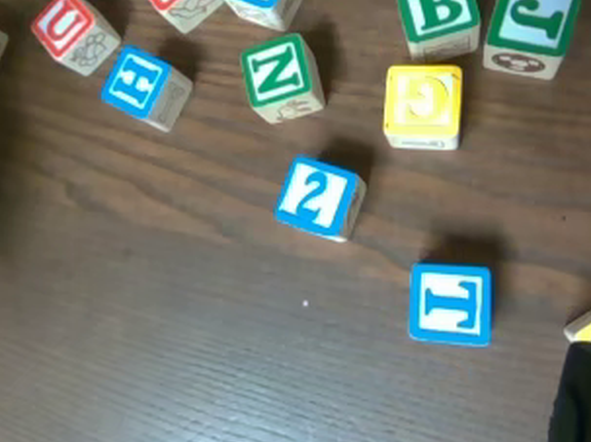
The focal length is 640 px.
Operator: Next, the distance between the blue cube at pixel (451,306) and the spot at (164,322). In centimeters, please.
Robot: 14.2 cm.
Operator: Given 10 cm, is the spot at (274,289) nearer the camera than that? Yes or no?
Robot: No.
